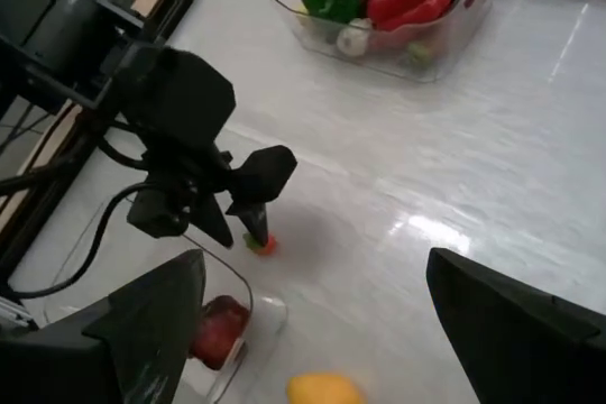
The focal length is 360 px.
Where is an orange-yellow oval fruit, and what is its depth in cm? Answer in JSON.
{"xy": [314, 387], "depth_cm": 34.2}
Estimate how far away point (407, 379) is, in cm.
34.8
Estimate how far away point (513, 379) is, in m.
0.071
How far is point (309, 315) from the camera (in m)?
0.410
